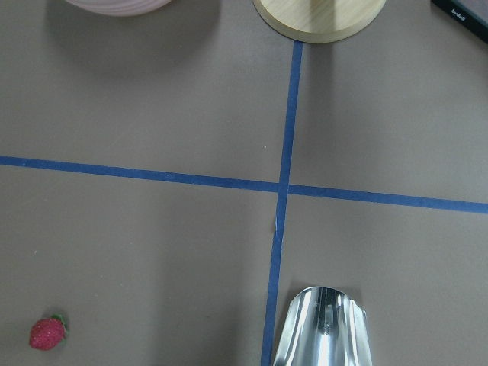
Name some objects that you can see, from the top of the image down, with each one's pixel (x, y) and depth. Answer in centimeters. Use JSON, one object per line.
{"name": "round wooden base", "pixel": [317, 21], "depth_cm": 36.5}
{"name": "shiny silver metal cup", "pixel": [323, 326], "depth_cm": 33.5}
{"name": "red strawberry", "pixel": [46, 334], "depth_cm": 34.6}

